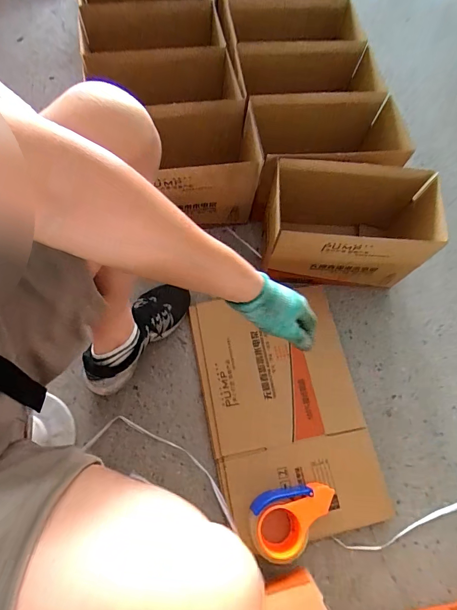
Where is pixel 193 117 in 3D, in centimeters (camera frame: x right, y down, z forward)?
(-7.8, -41.7, 77.4)

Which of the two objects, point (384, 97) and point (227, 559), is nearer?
point (227, 559)

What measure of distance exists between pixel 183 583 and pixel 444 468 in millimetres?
712

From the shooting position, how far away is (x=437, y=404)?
78.7cm

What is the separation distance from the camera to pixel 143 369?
0.764 meters

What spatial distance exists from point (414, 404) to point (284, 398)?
1.005 ft

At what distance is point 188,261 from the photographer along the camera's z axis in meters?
0.368

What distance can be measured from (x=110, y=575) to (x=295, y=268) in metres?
0.660

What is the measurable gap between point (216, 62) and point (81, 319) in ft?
2.156

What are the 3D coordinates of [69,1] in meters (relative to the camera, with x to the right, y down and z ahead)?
(-0.512, -0.977, 1.122)

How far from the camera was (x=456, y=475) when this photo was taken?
734 mm

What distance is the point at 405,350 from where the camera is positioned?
32.60 inches

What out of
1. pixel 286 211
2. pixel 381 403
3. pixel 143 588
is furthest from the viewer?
pixel 286 211

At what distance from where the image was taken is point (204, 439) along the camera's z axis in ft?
2.359

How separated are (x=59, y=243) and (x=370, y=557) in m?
0.765

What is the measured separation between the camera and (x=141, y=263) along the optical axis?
351 millimetres

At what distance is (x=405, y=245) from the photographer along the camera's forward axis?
2.255 feet

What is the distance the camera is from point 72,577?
251 mm

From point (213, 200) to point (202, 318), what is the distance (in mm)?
263

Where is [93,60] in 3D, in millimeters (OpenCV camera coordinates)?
(-295, -536, 763)

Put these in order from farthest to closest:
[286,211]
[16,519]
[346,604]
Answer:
1. [286,211]
2. [346,604]
3. [16,519]

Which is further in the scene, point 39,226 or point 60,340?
point 60,340

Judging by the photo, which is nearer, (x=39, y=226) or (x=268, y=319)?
(x=39, y=226)
